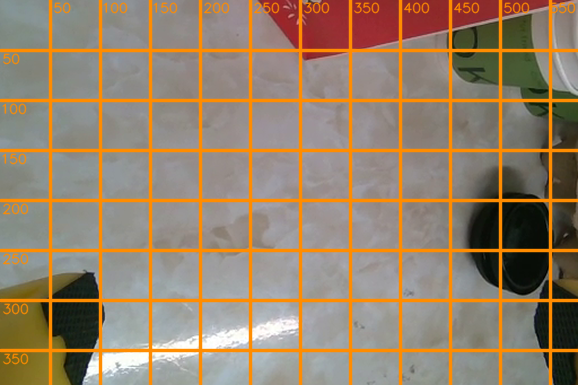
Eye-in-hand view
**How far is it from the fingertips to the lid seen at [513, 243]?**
approximately 15.0 in

